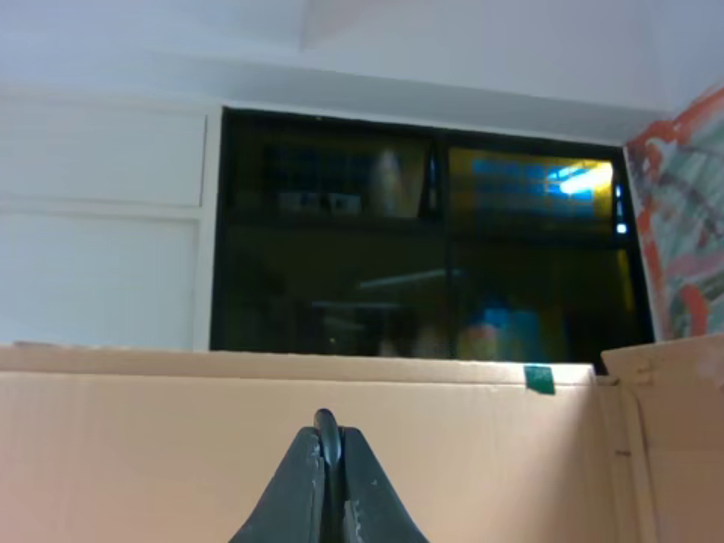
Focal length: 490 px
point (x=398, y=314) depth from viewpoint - 273 cm.
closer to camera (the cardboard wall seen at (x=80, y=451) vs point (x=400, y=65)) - The cardboard wall seen at (x=80, y=451).
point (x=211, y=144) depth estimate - 273 cm.
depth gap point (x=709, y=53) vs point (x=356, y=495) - 248 cm.
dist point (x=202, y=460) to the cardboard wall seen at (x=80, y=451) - 14 cm.
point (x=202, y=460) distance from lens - 59 cm.
